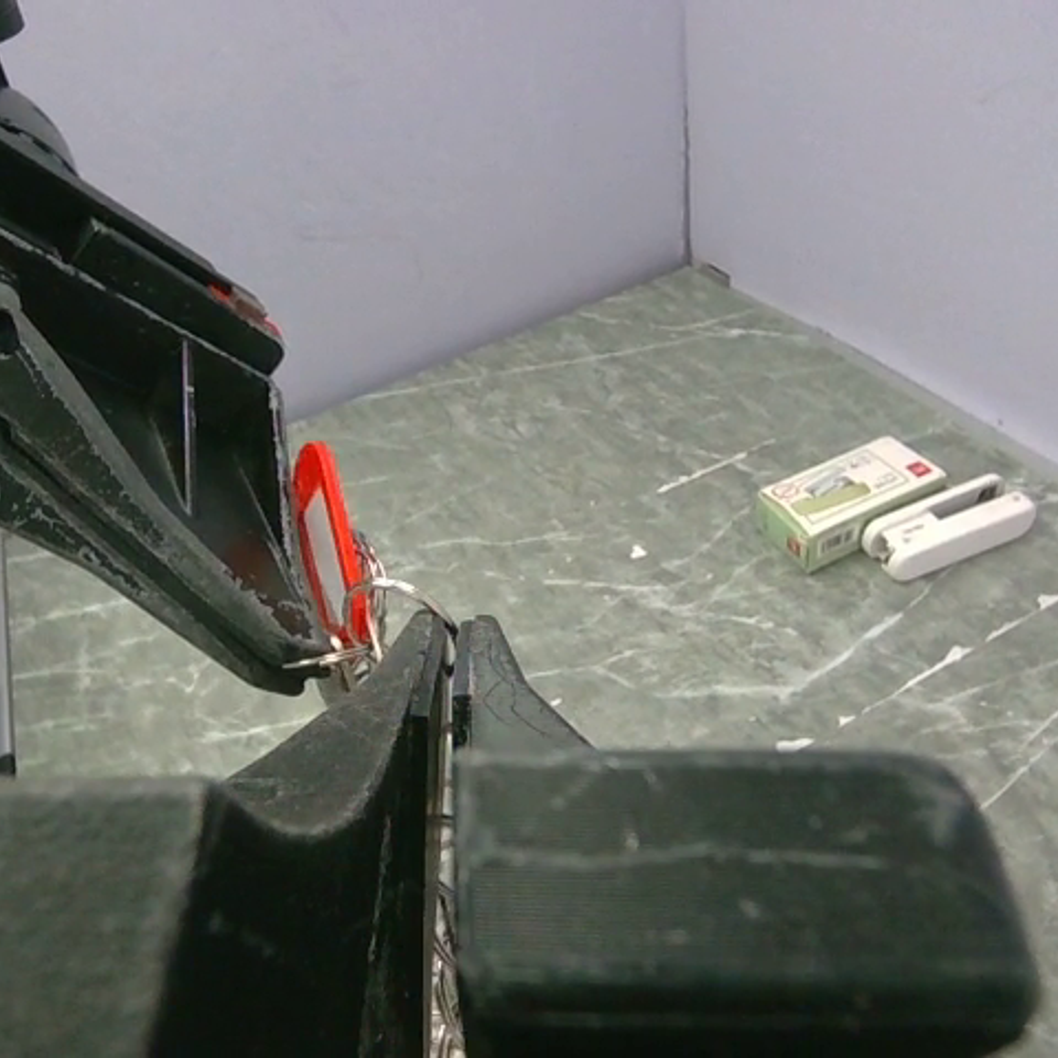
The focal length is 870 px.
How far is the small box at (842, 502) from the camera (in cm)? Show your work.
Actual size: about 11.7 cm
Opposite edges: (769, 539), (927, 460)
Apparent size = sqrt((927 - 769)^2 + (539 - 460)^2) = 177 px
Depth = focal length * actual size / apparent size = 870 * 11.7 / 177 = 57.5 cm
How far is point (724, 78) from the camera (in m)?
0.767
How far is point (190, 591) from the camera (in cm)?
15.4
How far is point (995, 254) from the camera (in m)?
0.598
